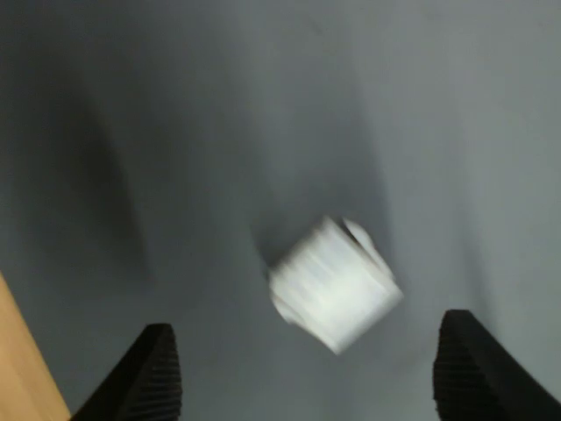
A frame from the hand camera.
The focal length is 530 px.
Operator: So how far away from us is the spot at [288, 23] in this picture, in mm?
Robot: 119mm
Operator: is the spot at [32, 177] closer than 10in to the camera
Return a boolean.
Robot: true
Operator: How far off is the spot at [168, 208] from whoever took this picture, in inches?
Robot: 5.1in
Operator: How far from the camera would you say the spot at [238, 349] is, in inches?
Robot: 5.7in
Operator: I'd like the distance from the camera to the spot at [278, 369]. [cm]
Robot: 14.7cm
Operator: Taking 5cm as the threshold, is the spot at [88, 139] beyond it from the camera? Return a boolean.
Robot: true
